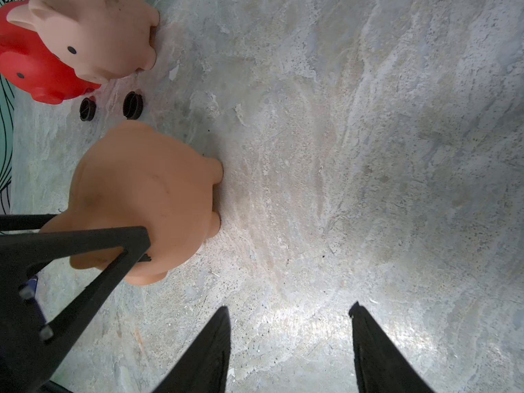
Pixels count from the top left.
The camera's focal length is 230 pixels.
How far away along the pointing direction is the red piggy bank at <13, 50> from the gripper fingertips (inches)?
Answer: The red piggy bank at <13, 50>: 9.8 in.
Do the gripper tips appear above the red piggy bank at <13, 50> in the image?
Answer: No.
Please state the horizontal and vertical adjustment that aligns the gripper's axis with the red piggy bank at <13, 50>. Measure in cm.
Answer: The gripper should go 32.8 cm left and 10.1 cm up.
